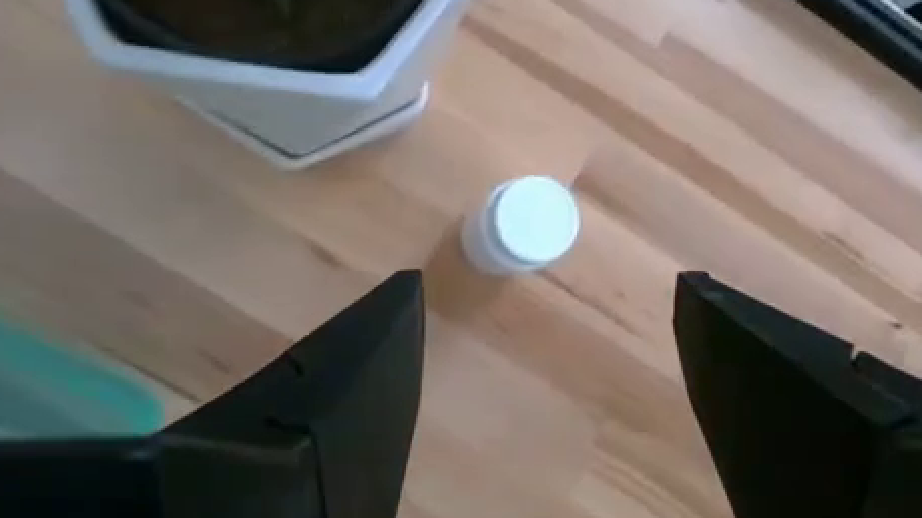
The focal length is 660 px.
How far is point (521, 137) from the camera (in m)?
0.347
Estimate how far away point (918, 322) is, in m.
0.387
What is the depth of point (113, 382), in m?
0.280
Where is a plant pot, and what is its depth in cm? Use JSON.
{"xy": [362, 109], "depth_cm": 20.2}
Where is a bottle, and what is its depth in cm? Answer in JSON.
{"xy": [519, 233], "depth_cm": 26.2}
